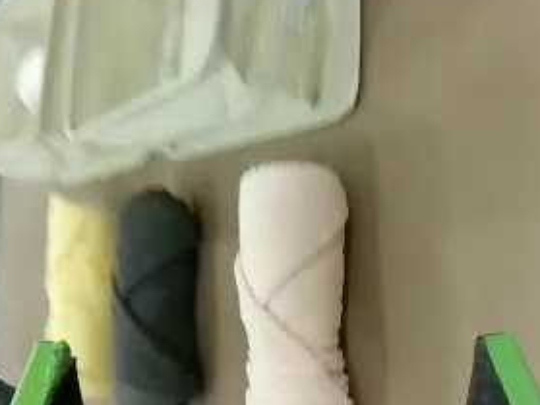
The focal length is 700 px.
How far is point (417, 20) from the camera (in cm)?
47.5
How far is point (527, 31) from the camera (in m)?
0.405
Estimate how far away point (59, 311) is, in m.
0.734
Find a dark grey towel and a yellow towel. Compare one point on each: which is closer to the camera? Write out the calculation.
Dark grey towel: at (159, 227), depth ≈ 61.2 cm
Yellow towel: at (82, 229), depth ≈ 74.1 cm
Depths: 61.2 < 74.1
Closer: dark grey towel
